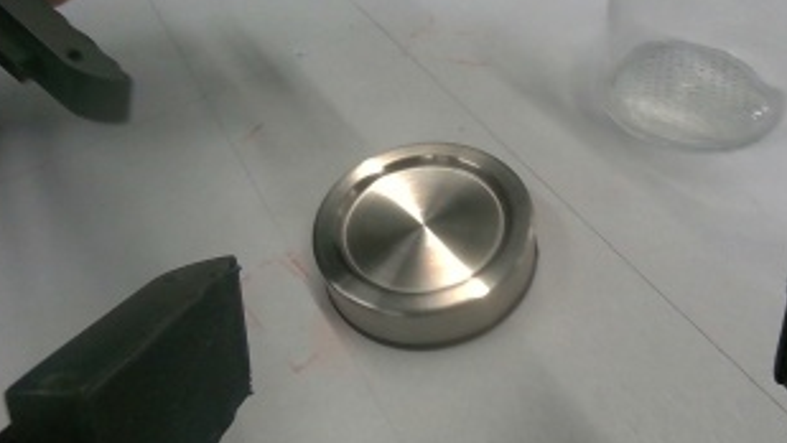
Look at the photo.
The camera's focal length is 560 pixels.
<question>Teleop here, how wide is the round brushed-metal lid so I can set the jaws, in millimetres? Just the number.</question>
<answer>66</answer>
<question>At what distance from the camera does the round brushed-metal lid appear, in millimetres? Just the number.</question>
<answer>175</answer>
